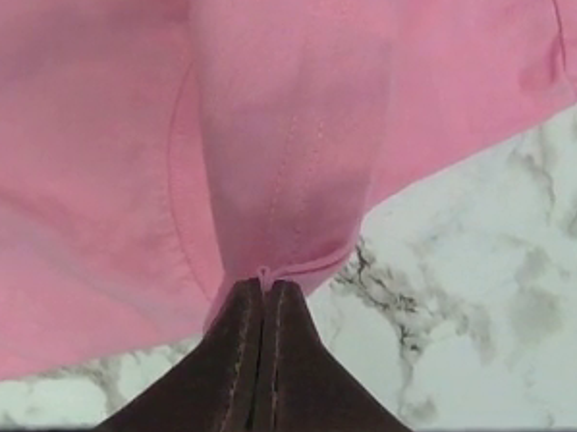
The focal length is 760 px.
Find how much deeper the point at (149, 120) is than the pink fabric near (278, 176) in this image. I need it in centimeters.
Roughly 4.9cm.
Compute the depth of the point at (101, 355) in camera coordinates. I need it in centimeters.
Roughly 26.8cm.
Which of the point at (137, 323) and the point at (4, 122) is at the greater distance from the camera?
The point at (137, 323).
the point at (159, 238) vs the point at (415, 394), which is further away
The point at (415, 394).
